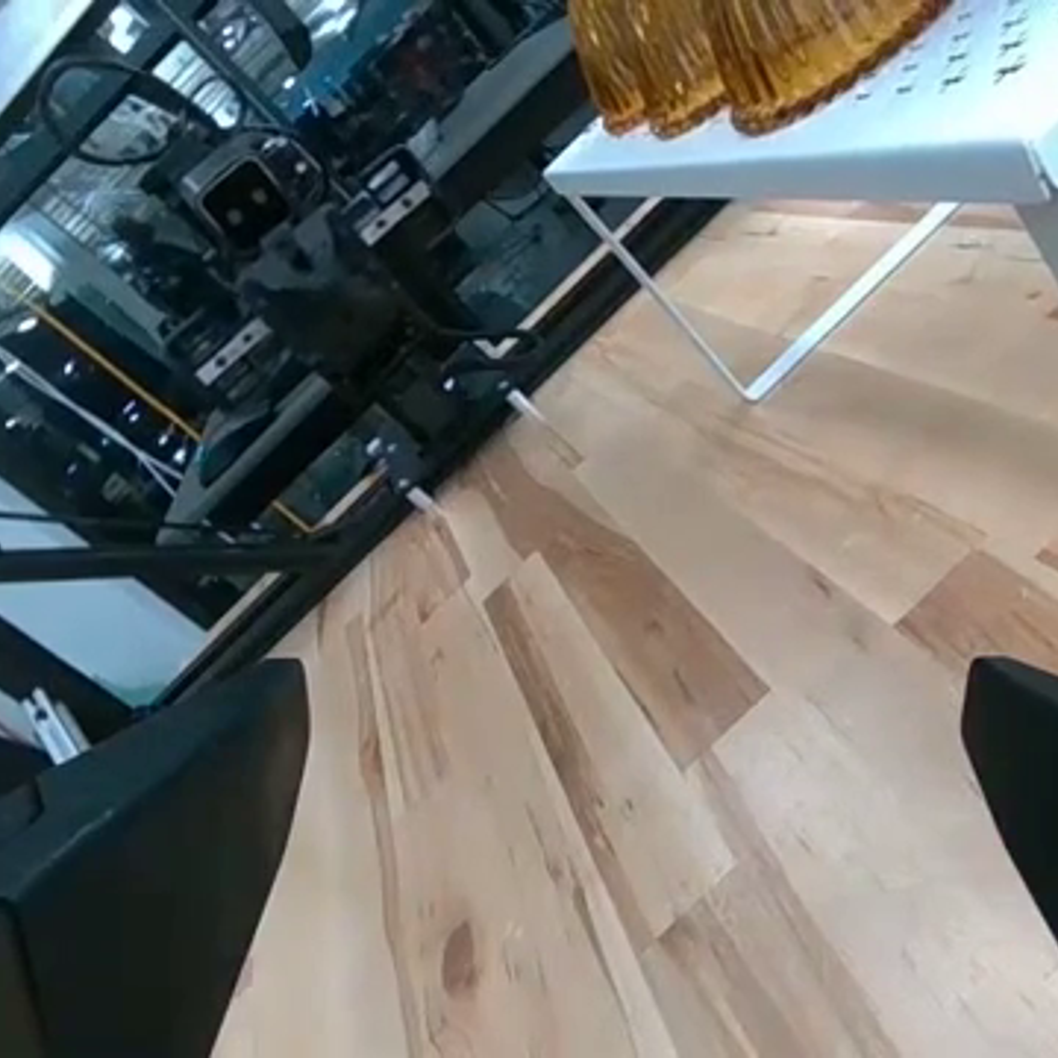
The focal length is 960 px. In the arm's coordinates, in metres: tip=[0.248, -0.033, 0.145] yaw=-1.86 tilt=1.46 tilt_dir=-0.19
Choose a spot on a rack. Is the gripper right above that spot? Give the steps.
Rack: pixel (988, 121)
Spot straight below the gripper: below the picture
Gap right in the picture ≈ 0.080 m
Gap up in the picture ≈ 0.089 m
Picture right, in the arm's axes = (cos(yaw), sin(yaw)) = (cos(-1.86), sin(-1.86)) = (-0.285, -0.958)
Picture up, in the arm's axes = (-sin(yaw), cos(yaw)) = (0.958, -0.285)
Move = gap right · picture right + gap up · picture up = 0.080 · (-0.285, -0.958) + 0.089 · (0.958, -0.285) = (0.062, -0.102) m
New position = tip + move = (0.248, -0.033) + (0.062, -0.102) = (0.310, -0.135) m
Distance to move = √(0.062² + (-0.102)²) = 0.119 m
Lined up (within 0.02 m)? 0.119 ≥ 0.02, so no
